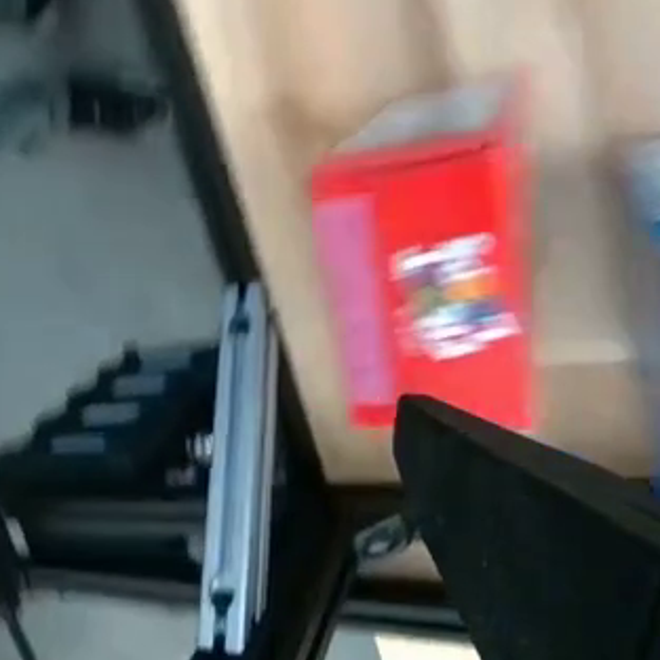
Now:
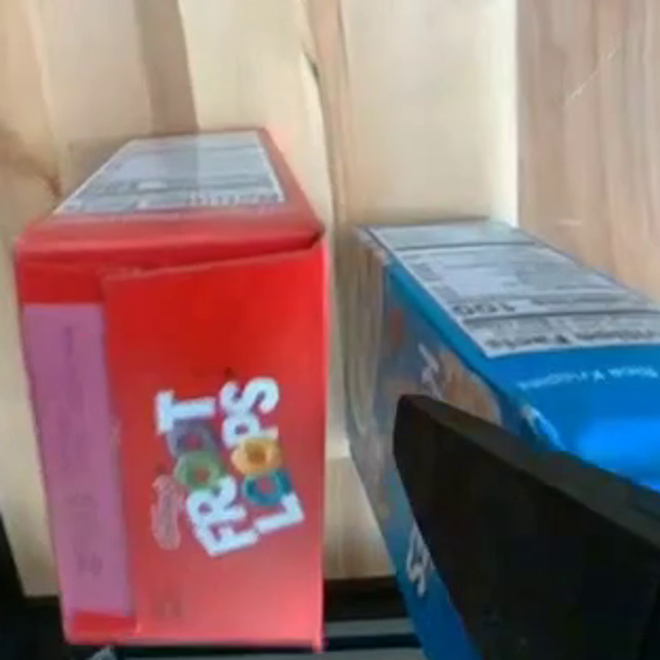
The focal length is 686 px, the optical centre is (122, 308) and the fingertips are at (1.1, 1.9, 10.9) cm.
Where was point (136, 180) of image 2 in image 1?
[395, 122]
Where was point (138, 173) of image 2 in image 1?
[398, 118]
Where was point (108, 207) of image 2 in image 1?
[366, 141]
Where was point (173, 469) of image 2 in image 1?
[411, 301]
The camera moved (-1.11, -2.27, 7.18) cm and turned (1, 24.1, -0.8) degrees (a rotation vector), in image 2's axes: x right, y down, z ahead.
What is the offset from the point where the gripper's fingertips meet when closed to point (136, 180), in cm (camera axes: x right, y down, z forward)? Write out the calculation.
Same point in image 1: (395, 122)
Lens distortion: too large to triangulate
Depth by eye ≈ 13.5 cm
Right of the camera = (x - centre x) · depth / focal length = (136 - 122) · 13.5 / 686 = 0.3 cm
Down from the camera = (y - centre y) · depth / focal length = (180 - 308) · 13.5 / 686 = -2.5 cm
Offset = (right, down, depth) - fingertips = (0.3, -2.5, 13.5) - (1.1, 1.9, 10.9) = (-0.8, -4.4, 2.6) cm
Would the fingertips close on that exact spot? no
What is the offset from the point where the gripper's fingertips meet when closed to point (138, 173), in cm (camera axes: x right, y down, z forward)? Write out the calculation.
Same point in image 1: (398, 118)
Lens distortion: small
Corrected for the turn = (398, 118) rotated by (-1, -24.1, 0.8) degrees = (98, 146)
Parallax in x = 98 - 138 = -40 px
Pixels from centre = 98 - 122 = -24 px
Depth = (focal length · move right - pixels from centre · move ahead) / parallax = (686 · (-1.11) - (-24) · 7.18) / (-40) = (-761.46 - (-172.32)) / (-40) = -589.14 / (-40) = 14.7 cm
Right of the camera = (x - centre x) · depth / focal length = (138 - 122) · 14.7 / 686 = 0.3 cm
Down from the camera = (y - centre y) · depth / focal length = (173 - 308) · 14.7 / 686 = -2.9 cm
Offset = (right, down, depth) - fingertips = (0.3, -2.9, 14.7) - (1.1, 1.9, 10.9) = (-0.8, -4.8, 3.8) cm
Would the fingertips close on that exact spot? no
